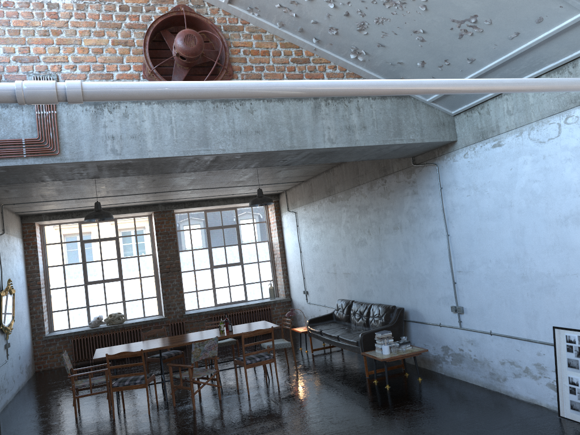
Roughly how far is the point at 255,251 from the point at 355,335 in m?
6.95

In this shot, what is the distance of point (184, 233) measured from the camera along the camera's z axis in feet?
48.1

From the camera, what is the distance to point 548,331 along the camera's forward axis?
5774mm

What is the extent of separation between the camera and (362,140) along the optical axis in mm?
6487

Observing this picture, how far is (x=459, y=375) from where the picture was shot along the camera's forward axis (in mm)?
7428

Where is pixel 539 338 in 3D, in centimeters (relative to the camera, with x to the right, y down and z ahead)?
(294, 142, 591)

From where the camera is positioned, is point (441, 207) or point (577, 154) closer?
point (577, 154)

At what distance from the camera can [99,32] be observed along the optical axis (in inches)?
224

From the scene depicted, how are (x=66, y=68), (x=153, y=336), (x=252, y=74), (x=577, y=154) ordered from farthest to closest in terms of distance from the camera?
(x=153, y=336) > (x=252, y=74) > (x=66, y=68) > (x=577, y=154)

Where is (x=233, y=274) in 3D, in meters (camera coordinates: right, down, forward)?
(-1.70, 1.70, 15.00)

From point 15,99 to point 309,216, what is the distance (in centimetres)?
1042

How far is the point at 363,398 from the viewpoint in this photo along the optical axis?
710cm

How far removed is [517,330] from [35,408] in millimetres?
8012

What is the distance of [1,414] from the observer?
344 inches

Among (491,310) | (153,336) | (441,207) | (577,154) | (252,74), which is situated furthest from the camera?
(153,336)

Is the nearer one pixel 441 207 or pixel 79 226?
pixel 441 207

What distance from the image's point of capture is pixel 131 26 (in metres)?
5.81

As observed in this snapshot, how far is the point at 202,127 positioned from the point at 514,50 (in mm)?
3500

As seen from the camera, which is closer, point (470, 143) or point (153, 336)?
point (470, 143)

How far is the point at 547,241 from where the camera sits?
566 cm

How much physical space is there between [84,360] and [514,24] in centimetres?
1197

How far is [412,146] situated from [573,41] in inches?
96.4

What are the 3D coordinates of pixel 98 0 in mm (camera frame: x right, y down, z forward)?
(-2183, -2473, 5719)
